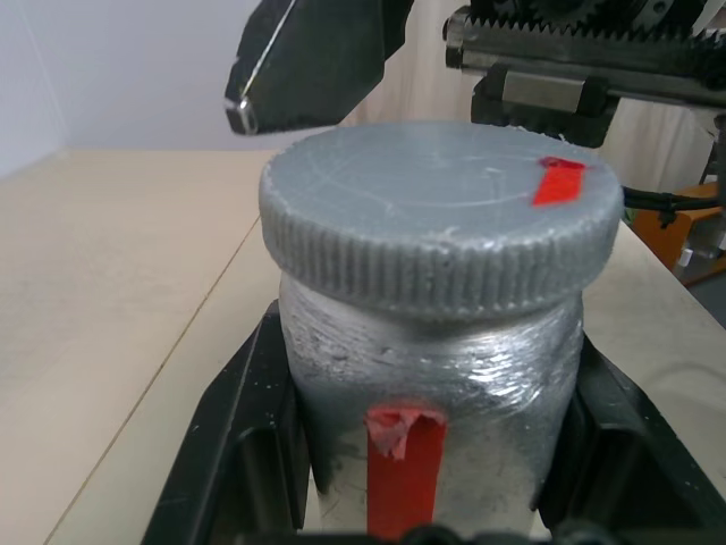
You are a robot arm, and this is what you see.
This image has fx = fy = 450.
closer one (the point at (557, 23), the point at (659, 300)): The point at (557, 23)
the point at (309, 459) depth from viewpoint: 72 mm
camera distance difference the point at (577, 36) vs the point at (437, 481): 33 mm
real distance the point at (355, 40) to the point at (557, 23): 46 mm
